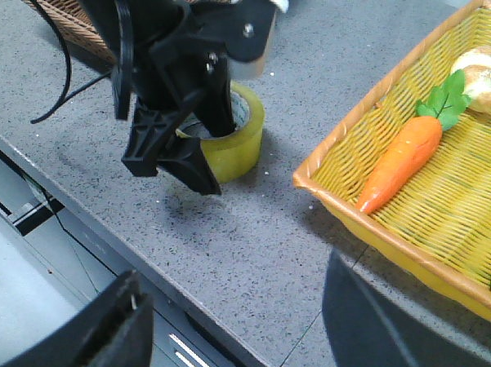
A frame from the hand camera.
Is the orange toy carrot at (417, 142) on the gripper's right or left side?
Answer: right
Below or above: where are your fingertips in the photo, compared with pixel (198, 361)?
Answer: above
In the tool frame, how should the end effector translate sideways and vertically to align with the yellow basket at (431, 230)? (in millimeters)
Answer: 178 mm right, 93 mm down
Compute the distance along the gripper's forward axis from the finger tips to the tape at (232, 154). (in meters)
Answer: approximately 0.262 m
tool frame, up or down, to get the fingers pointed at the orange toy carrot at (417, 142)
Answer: down
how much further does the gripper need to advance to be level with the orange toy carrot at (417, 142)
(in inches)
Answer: approximately 10.9 in
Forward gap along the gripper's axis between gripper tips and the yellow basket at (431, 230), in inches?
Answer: approximately 9.0 in
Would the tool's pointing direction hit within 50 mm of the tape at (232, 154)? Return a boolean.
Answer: true
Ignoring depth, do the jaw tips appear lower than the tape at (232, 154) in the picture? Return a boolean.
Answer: true
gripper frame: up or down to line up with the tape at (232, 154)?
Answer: down
